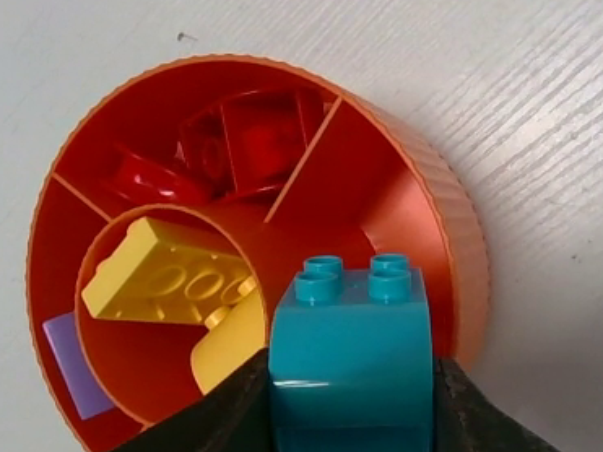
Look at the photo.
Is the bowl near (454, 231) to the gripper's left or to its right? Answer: Right
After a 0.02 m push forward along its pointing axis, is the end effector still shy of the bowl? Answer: Yep
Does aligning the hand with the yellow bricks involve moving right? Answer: Nope
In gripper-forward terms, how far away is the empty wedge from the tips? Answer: 0.086 m
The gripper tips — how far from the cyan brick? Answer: 0.016 m
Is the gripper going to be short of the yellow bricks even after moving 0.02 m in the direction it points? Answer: Yep
